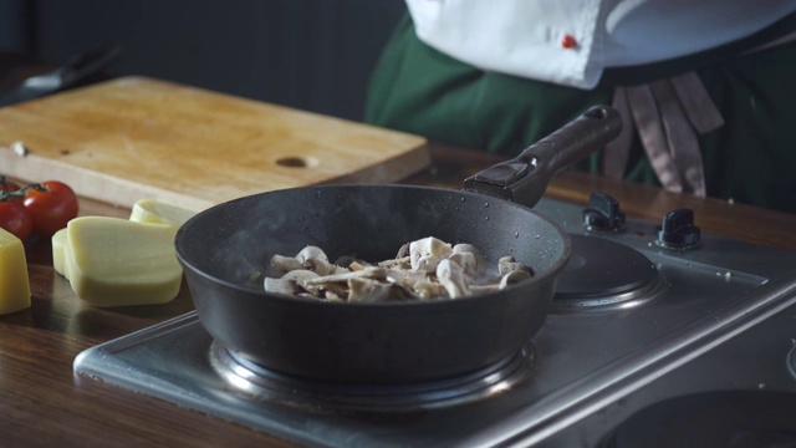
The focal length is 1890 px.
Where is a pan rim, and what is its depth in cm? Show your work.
Position in the image: (409, 303)
Edge pixels: (178, 254), (570, 250)
Apparent span = sqrt((570 - 178)^2 + (254 - 250)^2) = 392 px
Real span ≈ 24.4 cm
Distance from the camera = focal length * real span / apparent span = 1890 * 24.4 / 392 = 117.6 cm
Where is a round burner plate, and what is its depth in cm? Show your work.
Position in the image: (370, 393)
Edge pixels: (215, 371), (526, 378)
Apparent span = sqrt((526 - 215)^2 + (378 - 371)^2) = 311 px
Real span ≈ 19.4 cm
Distance from the camera = focal length * real span / apparent span = 1890 * 19.4 / 311 = 117.9 cm
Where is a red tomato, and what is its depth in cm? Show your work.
Position in the image: (51, 207)
Edge pixels: (39, 234), (62, 183)
Apparent span = sqrt((62 - 39)^2 + (234 - 183)^2) = 56 px
Real span ≈ 4.5 cm
Distance from the camera = focal length * real span / apparent span = 1890 * 4.5 / 56 = 151.9 cm
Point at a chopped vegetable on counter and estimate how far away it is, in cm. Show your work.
Position in the image: (122, 261)
Edge pixels: (54, 248), (182, 274)
Apparent span = sqrt((182 - 54)^2 + (274 - 248)^2) = 131 px
Real span ≈ 9.4 cm
Distance from the camera = focal length * real span / apparent span = 1890 * 9.4 / 131 = 135.6 cm
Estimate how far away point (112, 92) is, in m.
1.993
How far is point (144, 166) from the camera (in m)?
1.690
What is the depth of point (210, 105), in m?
1.945
